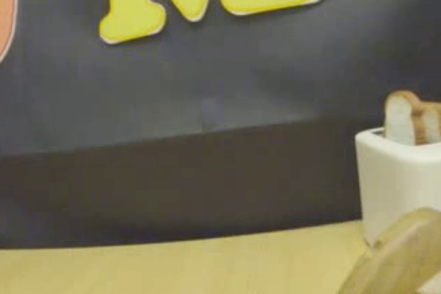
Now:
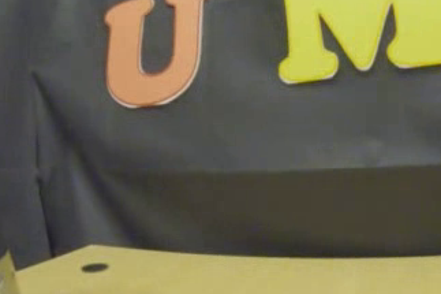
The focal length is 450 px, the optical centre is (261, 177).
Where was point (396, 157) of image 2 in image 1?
[236, 118]
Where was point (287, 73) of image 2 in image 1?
[108, 31]
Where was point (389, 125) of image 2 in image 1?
[225, 81]
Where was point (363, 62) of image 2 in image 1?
[194, 11]
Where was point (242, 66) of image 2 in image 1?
[62, 29]
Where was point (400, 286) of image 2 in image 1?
[259, 267]
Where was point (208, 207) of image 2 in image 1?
[35, 194]
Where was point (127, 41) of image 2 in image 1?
out of view
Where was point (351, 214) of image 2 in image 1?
[191, 187]
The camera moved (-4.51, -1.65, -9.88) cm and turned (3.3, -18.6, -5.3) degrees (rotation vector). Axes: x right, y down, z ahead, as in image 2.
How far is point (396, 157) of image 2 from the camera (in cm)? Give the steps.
Match in image 1: (236, 118)
Lens distortion: too large to triangulate
Depth by eye: about 71.8 cm
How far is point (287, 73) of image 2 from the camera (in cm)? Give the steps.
Match in image 1: (108, 31)
Lens distortion: too large to triangulate
Depth by eye: about 79.3 cm
